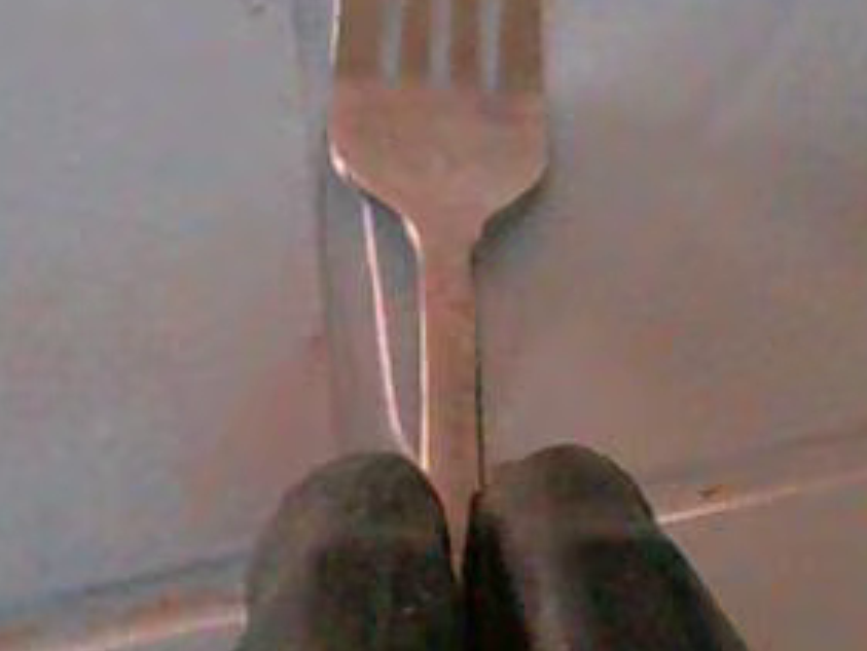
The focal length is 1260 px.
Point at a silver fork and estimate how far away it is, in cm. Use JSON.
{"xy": [433, 140], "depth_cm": 13.1}
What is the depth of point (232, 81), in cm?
13.6
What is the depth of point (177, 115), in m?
0.134
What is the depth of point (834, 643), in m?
0.111
